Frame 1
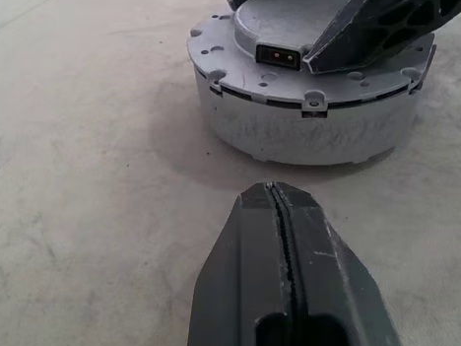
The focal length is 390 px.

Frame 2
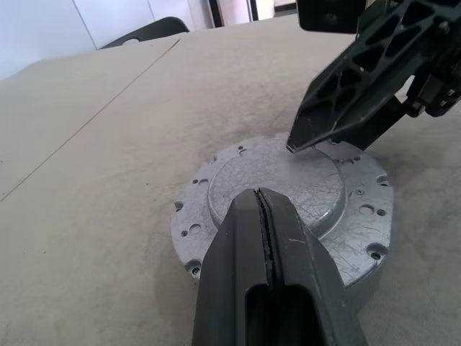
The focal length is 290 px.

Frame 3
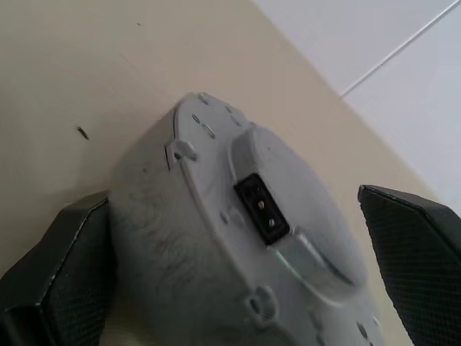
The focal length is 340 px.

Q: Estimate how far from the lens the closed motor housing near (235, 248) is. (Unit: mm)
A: Close to 66 mm.
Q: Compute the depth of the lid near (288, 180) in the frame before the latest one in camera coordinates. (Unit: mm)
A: Maybe 117 mm.
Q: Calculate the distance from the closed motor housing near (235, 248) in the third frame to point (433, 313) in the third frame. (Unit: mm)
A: That's roughly 44 mm.
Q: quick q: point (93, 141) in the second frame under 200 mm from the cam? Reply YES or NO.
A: NO
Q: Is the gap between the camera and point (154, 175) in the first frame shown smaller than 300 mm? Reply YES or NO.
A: YES
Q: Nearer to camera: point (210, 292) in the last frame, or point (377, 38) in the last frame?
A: The nearer one is point (210, 292) in the last frame.
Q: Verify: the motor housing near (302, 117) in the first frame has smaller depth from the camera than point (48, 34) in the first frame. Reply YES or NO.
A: YES
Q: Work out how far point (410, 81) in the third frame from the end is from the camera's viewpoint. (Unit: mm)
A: It's about 112 mm away.
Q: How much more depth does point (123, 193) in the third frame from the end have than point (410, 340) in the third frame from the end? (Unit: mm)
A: I'd say 41 mm.
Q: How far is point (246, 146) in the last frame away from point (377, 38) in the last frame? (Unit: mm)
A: Estimated: 450 mm.
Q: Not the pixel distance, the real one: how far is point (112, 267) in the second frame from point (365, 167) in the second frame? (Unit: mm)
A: The distance is about 121 mm.
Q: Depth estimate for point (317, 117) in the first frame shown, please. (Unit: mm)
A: Roughly 111 mm.
